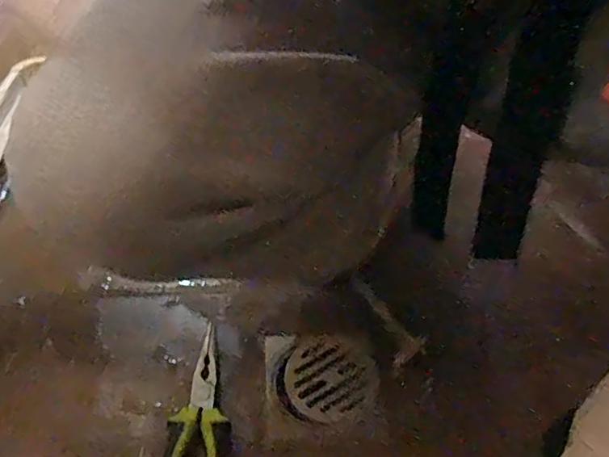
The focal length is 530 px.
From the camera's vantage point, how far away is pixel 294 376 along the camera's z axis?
0.496 metres

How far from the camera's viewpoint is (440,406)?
1.506 ft

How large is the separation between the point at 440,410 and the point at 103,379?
0.302 metres

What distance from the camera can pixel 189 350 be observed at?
0.492 m

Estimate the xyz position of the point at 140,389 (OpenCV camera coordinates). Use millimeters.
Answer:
(-146, 144, 472)

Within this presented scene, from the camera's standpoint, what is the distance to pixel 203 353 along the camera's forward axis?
0.478 metres

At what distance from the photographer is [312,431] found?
0.465 meters

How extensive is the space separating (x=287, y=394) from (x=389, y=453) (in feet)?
0.338

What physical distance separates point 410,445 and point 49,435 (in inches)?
11.97

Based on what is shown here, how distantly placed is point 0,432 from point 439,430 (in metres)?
0.369

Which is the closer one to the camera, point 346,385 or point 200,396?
point 200,396

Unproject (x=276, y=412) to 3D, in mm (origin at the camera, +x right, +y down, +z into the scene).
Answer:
(-25, 166, 474)

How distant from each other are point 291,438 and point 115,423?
0.152m

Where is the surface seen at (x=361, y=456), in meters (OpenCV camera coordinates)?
(0.048, 0.193, 0.447)

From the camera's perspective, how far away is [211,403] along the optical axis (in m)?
0.440

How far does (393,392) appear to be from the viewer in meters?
0.478

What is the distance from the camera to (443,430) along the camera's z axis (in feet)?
1.463

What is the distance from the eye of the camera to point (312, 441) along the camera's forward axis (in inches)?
18.11

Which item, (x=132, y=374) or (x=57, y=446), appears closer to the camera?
(x=57, y=446)

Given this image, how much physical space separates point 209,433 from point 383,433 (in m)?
0.149
